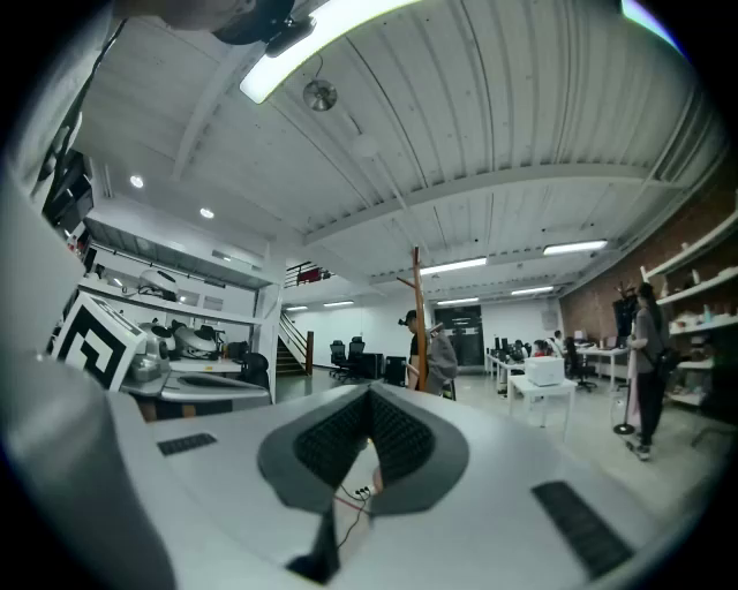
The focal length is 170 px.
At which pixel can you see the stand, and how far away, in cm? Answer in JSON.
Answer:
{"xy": [420, 314], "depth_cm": 69.7}

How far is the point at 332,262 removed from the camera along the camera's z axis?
315.2 centimetres

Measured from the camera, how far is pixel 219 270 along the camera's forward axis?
1259mm

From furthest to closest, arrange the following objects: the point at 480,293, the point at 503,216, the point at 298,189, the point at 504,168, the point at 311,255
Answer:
the point at 480,293 > the point at 311,255 > the point at 503,216 > the point at 298,189 > the point at 504,168

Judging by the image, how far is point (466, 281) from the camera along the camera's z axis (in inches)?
165.96

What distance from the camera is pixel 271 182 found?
1.555 meters

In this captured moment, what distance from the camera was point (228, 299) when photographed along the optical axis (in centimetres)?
561.1

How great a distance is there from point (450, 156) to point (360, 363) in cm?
469.4

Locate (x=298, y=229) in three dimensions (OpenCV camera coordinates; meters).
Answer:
(-1.098, -1.002, 2.414)

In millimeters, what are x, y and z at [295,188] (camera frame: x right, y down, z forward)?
(-841, -1208, 1675)

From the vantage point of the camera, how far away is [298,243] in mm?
2415

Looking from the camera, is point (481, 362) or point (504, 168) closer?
point (504, 168)

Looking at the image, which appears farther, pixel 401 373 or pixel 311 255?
pixel 401 373

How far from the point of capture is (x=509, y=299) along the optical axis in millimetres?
4673

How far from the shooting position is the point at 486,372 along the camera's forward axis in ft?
15.211

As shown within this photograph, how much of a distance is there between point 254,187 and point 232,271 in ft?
3.502

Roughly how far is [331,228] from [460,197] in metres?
1.619

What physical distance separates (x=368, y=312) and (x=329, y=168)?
4.222 m
